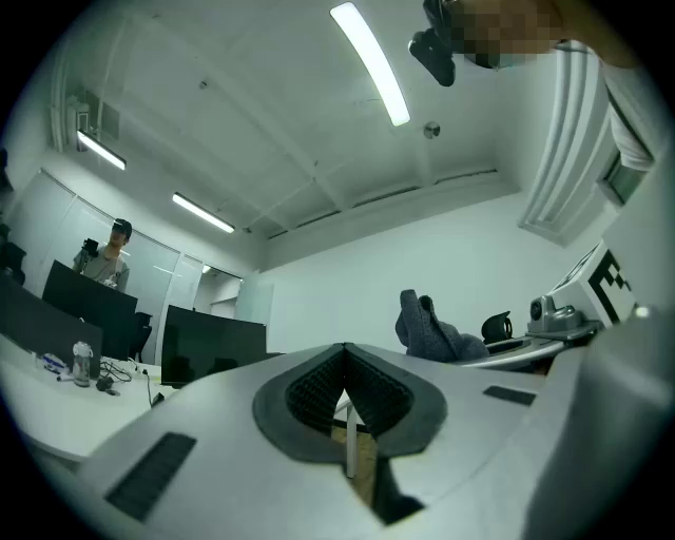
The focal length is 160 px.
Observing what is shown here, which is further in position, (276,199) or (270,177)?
(276,199)

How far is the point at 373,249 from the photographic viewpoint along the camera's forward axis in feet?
7.232

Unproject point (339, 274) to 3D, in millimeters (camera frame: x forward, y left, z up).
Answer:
(2338, 21, -129)

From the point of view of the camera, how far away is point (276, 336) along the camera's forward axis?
247.9 cm

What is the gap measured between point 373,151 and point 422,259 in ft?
5.644

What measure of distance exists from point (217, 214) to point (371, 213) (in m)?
3.263

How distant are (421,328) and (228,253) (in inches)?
156.36

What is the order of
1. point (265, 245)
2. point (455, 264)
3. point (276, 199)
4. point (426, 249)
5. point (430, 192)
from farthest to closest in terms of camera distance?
1. point (265, 245)
2. point (276, 199)
3. point (430, 192)
4. point (426, 249)
5. point (455, 264)

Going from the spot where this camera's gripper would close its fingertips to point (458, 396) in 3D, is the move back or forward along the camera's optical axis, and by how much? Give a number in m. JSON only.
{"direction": "back", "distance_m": 0.067}

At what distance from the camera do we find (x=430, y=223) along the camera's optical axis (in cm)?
190.7

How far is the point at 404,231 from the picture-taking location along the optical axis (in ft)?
6.769

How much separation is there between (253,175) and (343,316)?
283.1 cm

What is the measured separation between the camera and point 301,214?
3450 mm

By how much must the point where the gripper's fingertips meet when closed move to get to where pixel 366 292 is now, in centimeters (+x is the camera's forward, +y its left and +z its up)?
(189.6, -32.5, -28.9)

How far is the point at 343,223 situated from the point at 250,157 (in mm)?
2006

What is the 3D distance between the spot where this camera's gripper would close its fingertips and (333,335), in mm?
2078

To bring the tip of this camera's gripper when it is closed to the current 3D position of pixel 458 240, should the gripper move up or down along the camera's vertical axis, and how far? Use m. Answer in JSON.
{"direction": "up", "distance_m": 0.354}

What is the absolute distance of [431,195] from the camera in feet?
7.275

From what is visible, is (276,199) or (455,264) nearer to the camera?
(455,264)

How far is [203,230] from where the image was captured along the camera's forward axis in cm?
267.2

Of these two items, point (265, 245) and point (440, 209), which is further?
point (265, 245)

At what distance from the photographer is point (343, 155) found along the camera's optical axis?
6.953 feet

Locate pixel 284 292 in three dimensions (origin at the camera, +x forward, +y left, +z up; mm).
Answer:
(2778, 1023, -485)

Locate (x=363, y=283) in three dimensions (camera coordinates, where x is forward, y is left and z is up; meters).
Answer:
(2.084, -0.302, -0.227)

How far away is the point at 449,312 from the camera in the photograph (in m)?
1.434

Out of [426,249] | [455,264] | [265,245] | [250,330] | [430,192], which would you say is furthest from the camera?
[265,245]

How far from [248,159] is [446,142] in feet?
10.178
